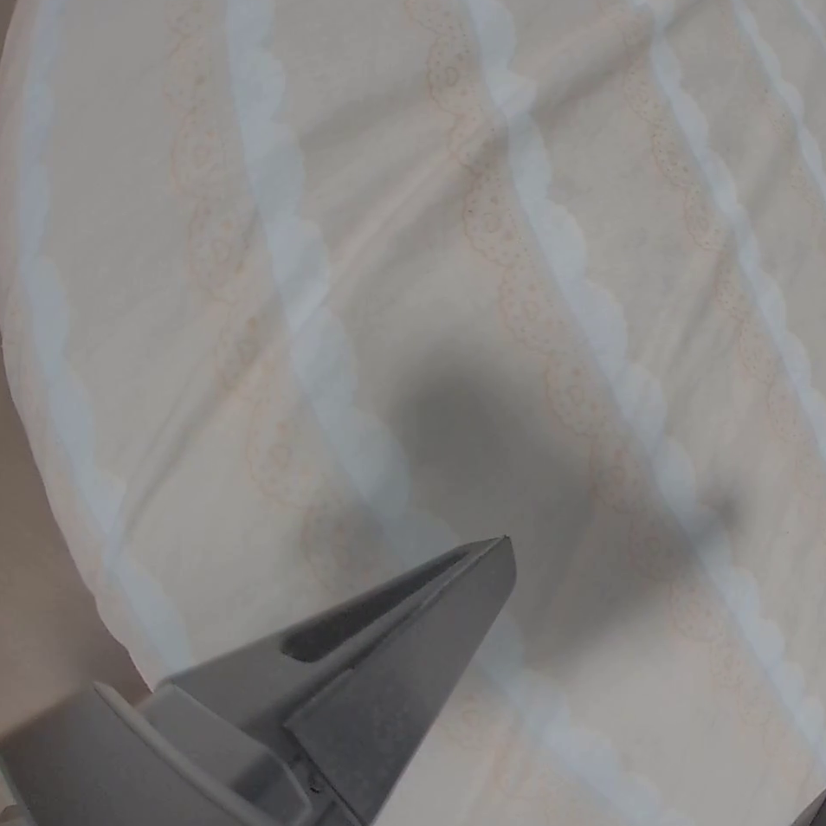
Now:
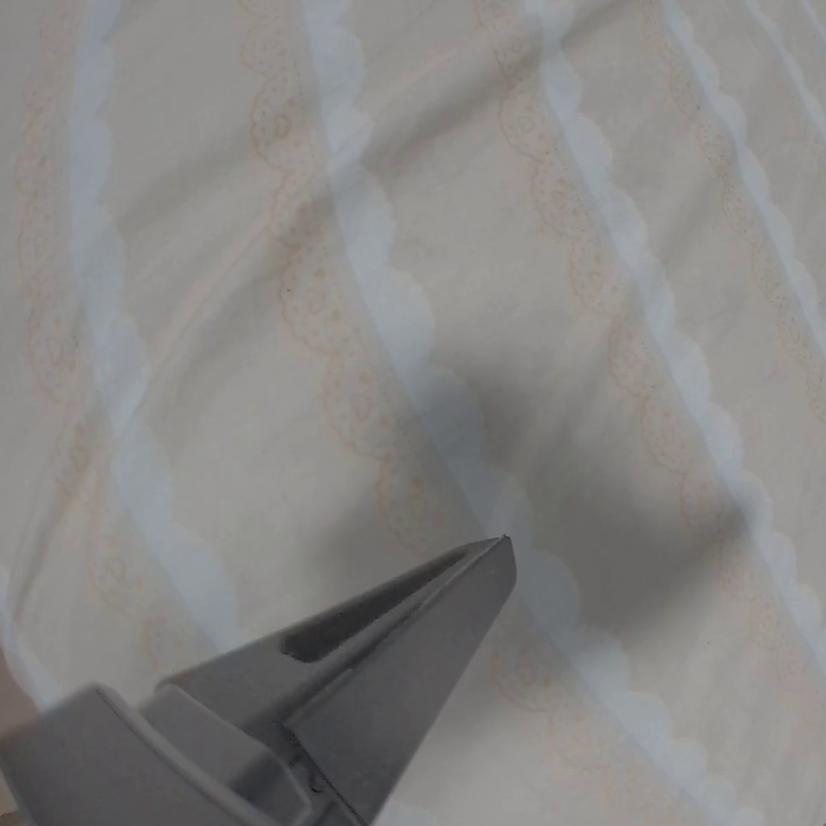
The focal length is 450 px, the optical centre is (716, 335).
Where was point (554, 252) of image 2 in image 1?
[672, 199]
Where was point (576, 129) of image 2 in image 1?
[680, 102]
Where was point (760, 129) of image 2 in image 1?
[812, 111]
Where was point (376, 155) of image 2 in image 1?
[532, 108]
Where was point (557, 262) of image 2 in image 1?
[674, 207]
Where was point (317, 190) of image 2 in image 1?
[487, 132]
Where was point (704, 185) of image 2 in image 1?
[775, 155]
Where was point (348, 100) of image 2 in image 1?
[504, 61]
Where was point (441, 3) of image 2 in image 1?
out of view
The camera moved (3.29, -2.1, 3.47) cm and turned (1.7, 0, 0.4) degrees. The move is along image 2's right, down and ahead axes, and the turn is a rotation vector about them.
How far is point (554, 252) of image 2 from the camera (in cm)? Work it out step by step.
Match in image 1: (672, 199)
Lens distortion: small
Without the rotation = (672, 199) rotated by (-1.7, 0, -0.4) degrees = (671, 214)
Disparity in x = 671 − 554 = 117 px
Pixels from centre = 671 − 716 = -45 px
Depth = (focal length × move right − pixels from centre × move ahead) / disparity = (450 × 3.29 − (-45) × 3.47) / 117 = (1480.5 − (-156.15)) / 117 = 1636.65 / 117 = 14.0 cm
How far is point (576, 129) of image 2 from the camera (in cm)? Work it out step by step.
Match in image 1: (680, 102)
Lens distortion: too large to triangulate
Depth ≈ 14.4 cm
